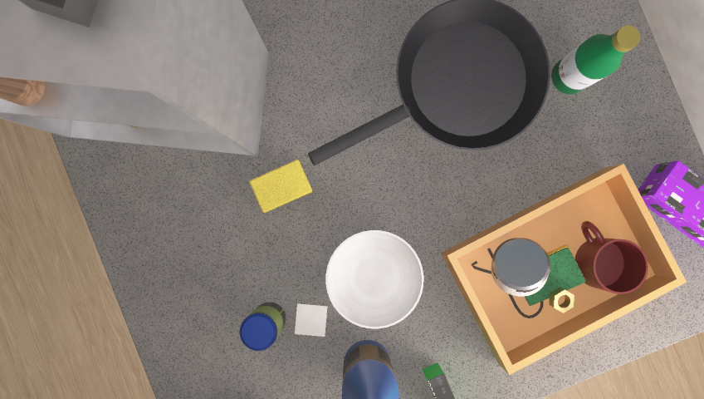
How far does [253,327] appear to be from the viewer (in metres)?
0.94

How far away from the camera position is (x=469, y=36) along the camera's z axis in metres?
1.08

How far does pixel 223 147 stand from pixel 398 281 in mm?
353

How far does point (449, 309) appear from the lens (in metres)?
1.07

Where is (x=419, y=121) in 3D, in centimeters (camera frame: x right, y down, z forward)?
(10.6, -12.2, 104.3)

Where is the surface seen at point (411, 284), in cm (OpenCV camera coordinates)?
(9.4, 13.4, 104.9)

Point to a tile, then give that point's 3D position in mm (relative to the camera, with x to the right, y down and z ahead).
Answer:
(310, 320), at (-66, 194, 1067)

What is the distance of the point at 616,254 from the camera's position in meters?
1.07

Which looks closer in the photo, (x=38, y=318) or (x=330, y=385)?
(x=330, y=385)

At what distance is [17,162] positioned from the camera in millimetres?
1936

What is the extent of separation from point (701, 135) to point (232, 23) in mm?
962

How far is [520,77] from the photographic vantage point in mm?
1077

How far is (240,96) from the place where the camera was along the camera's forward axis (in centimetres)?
87.2

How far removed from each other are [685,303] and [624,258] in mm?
125

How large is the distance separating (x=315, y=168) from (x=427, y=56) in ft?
0.84

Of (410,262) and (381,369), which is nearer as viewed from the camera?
(381,369)

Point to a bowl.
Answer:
(374, 279)

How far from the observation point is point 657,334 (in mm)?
1069

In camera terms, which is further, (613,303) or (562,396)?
(562,396)
